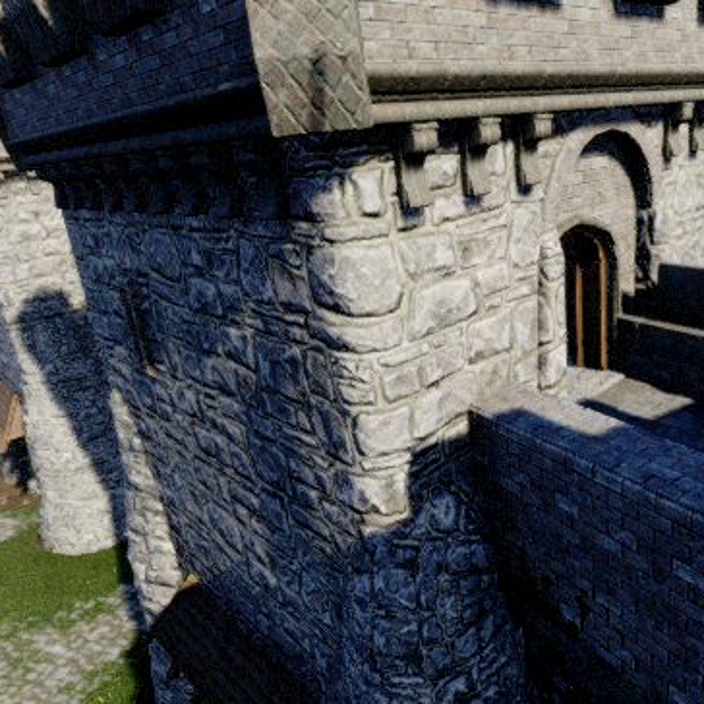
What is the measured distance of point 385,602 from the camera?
24.6 feet

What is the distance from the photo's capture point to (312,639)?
32.8 feet

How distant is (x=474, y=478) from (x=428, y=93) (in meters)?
4.80

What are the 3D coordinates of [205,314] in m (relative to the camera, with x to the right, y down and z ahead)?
(-2.06, -0.56, 9.41)

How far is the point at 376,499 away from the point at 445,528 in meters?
0.97

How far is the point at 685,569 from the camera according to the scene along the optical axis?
5272mm

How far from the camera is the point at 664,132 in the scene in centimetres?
964

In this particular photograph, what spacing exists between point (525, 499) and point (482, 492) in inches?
34.7

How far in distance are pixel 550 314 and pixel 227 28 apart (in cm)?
521

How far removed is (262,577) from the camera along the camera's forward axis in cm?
1091

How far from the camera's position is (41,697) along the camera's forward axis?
18.8 m

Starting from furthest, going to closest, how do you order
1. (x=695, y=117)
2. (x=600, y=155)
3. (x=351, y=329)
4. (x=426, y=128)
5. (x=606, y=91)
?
(x=695, y=117) > (x=600, y=155) > (x=606, y=91) > (x=351, y=329) > (x=426, y=128)

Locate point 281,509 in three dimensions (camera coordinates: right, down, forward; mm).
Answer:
(-977, 2319, 9404)

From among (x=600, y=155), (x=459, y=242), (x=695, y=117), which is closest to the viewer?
(x=459, y=242)

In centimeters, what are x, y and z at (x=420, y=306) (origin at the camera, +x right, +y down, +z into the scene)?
(81, -52, 700)

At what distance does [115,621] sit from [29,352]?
9.63 m

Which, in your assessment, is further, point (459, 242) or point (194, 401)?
point (194, 401)

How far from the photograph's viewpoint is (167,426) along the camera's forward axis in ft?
41.0

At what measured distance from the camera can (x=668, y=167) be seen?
9971mm

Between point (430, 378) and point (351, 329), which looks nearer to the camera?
point (351, 329)

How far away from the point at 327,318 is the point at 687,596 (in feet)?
14.7

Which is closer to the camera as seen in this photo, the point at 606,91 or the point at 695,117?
the point at 606,91

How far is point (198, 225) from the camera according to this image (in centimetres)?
870
